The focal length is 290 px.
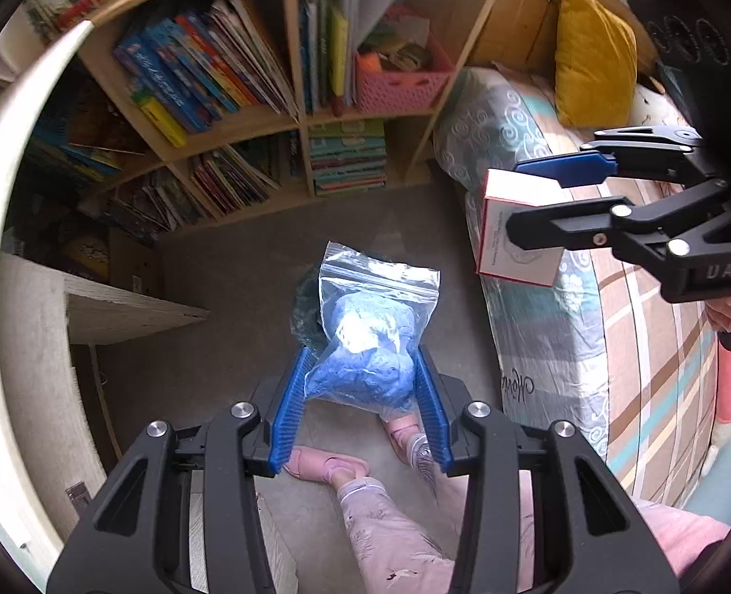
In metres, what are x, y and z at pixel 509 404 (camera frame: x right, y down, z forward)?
(0.390, 0.292, 0.690)

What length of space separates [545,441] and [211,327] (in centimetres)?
89.0

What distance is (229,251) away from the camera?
0.828 m

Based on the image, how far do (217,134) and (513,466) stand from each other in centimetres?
64.8

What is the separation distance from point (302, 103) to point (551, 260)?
1.678 ft

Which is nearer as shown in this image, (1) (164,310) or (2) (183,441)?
(2) (183,441)

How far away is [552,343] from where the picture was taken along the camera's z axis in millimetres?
504

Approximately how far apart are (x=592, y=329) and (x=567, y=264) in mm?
131

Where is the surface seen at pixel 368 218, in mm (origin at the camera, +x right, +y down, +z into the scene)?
(9, -244, 899)

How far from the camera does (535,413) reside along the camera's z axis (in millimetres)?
573

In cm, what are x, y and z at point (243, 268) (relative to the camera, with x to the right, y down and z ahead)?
(-36.5, -8.4, 82.8)

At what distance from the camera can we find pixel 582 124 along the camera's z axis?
1.580 ft

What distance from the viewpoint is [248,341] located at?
802 mm

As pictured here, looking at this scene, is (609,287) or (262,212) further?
(262,212)

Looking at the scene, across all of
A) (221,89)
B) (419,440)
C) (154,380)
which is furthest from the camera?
(154,380)

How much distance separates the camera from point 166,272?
2.578 feet

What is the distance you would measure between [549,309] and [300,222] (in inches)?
28.39

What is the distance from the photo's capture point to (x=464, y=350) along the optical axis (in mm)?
872

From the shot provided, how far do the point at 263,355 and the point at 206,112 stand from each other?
25.51 inches

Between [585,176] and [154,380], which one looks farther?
[154,380]

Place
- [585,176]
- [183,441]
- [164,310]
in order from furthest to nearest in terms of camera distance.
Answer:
[164,310] → [585,176] → [183,441]

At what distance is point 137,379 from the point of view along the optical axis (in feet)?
2.368

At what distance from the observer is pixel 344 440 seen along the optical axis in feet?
2.621
